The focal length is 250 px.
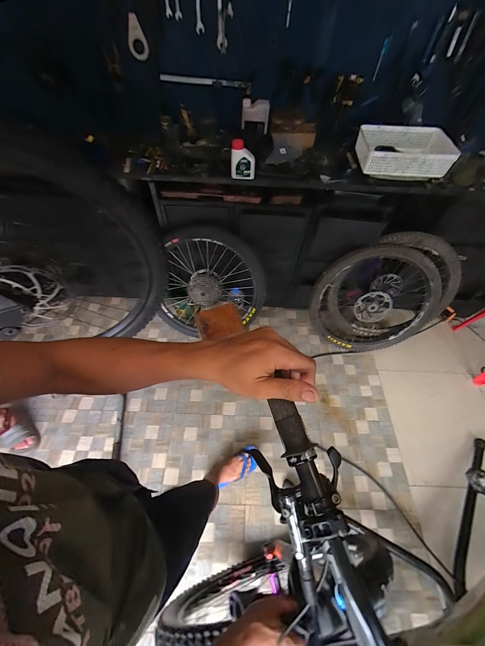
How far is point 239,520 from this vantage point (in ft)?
3.644

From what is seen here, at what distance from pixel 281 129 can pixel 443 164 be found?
2.149 ft

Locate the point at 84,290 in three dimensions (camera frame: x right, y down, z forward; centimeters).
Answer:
(-106.0, -21.5, 166.3)

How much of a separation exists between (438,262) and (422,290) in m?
0.150

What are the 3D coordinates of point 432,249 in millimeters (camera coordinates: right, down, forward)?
(956, -368, 1247)

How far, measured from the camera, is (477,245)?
1.221 meters

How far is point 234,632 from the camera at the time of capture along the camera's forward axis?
15.95 inches

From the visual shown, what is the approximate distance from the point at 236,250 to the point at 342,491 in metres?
1.285

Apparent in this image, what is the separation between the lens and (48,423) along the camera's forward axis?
1281 mm

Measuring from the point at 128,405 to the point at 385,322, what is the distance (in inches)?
64.54

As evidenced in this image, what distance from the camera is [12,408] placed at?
1.307 metres

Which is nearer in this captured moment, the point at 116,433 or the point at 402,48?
the point at 402,48

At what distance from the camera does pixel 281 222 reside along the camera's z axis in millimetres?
1200

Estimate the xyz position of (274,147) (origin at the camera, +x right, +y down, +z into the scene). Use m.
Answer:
(0.140, -0.759, 1.072)

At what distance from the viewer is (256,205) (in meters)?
1.145

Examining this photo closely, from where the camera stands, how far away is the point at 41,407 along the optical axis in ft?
4.319

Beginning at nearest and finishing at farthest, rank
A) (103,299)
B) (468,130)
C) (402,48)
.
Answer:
1. (402,48)
2. (468,130)
3. (103,299)

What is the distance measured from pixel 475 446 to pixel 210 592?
141.2 centimetres

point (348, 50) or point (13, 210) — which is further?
point (13, 210)

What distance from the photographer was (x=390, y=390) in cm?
145.2

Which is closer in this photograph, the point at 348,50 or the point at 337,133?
the point at 348,50

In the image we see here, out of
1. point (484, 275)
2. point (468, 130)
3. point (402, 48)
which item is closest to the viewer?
point (402, 48)

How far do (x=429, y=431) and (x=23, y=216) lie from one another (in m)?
2.361
